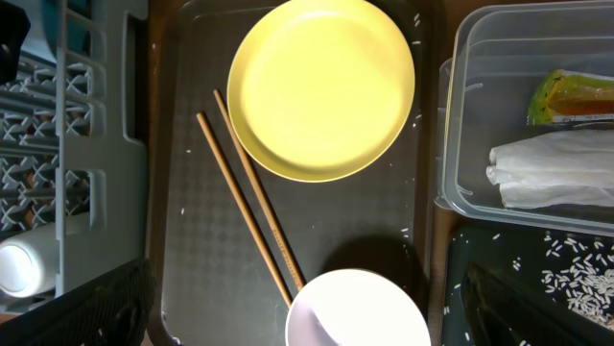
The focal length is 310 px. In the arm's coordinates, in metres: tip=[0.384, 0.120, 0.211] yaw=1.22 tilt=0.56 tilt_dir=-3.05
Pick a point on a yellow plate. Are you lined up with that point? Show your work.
Yellow plate: at (321, 86)
Going straight down, the gripper lands at: (362, 223)
Gap right in the image ≈ -0.039 m
Gap up in the image ≈ 0.136 m
Image right, in the arm's axes = (cos(yaw), sin(yaw)) = (cos(1.22), sin(1.22)) = (0.344, 0.939)
Image up, in the arm's axes = (-sin(yaw), cos(yaw)) = (-0.939, 0.344)
Move = gap right * image right + gap up * image up = -0.039 * (0.344, 0.939) + 0.136 * (-0.939, 0.344) = (-0.141, 0.010) m
Goal = tip + move = (0.384, 0.120) + (-0.141, 0.010) = (0.243, 0.130) m
Distance to move = sqrt((-0.141)^2 + 0.010^2) = 0.141 m
Lined up (within 0.02 m)? 0.141 >= 0.02, so no
